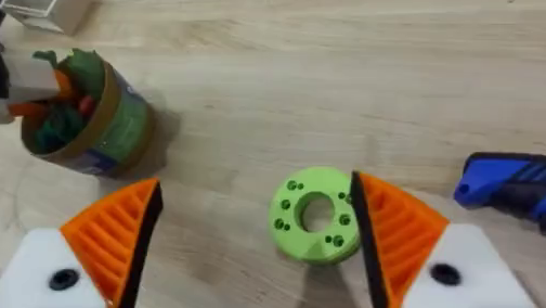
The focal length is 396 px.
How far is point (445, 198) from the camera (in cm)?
33.0
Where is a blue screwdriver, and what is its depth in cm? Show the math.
Pixel: (526, 183)
Edge pixels: (518, 218), (527, 154)
Apparent size = √((527 - 518)² + (218 - 154)²) = 65 px
Real size ≈ 4.5 cm
Depth = focal length × real size / apparent size = 396 × 4.5 / 65 = 27.4 cm
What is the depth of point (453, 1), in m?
0.40
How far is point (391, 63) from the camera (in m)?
0.40
